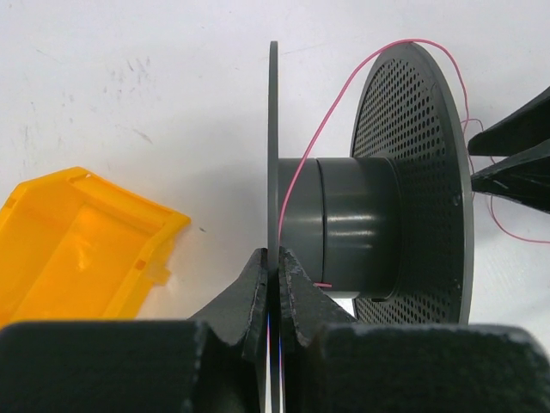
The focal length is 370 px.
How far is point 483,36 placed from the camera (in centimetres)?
43.8

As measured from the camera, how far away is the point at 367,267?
177mm

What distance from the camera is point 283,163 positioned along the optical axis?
0.615 feet

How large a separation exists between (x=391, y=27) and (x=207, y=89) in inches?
9.04

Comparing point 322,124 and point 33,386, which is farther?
point 322,124

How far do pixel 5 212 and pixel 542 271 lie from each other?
0.48 metres

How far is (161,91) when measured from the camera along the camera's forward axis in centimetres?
40.6

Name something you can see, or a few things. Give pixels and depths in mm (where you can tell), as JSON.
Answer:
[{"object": "orange plastic bin", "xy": [40, 259], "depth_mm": 337}, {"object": "perforated flange", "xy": [420, 171], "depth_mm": 156}, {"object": "spool", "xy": [359, 225], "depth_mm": 175}, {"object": "thin reddish wire", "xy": [341, 94]}]

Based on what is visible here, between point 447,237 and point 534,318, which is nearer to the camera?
point 447,237

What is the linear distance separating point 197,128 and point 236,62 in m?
0.09

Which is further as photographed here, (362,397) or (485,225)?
(485,225)

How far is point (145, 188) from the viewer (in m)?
0.37

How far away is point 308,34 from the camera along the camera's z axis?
0.43m

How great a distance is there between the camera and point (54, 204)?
32.5cm

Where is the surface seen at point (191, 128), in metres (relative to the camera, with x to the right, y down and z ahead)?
(-0.088, -0.081, 0.393)

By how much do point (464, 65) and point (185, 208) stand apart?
35.3 centimetres

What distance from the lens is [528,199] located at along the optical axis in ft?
0.91

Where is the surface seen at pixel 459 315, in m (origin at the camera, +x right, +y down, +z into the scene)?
(0.063, 0.037, 0.125)
